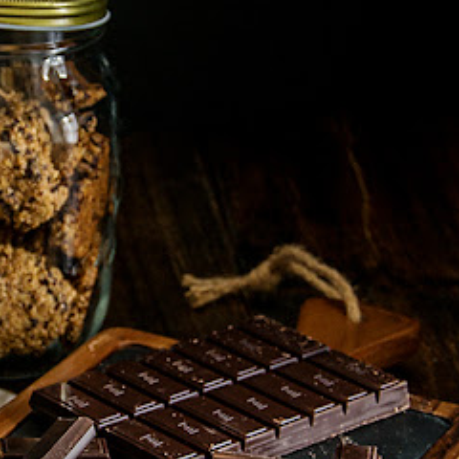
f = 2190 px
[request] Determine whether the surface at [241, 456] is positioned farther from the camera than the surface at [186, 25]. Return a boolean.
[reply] false
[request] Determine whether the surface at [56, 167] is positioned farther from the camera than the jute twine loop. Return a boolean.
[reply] false
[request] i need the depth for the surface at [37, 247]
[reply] 93.8 cm
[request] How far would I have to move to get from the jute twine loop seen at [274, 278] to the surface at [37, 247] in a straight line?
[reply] 17.2 cm
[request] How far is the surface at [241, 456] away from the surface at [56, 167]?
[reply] 16.1 cm
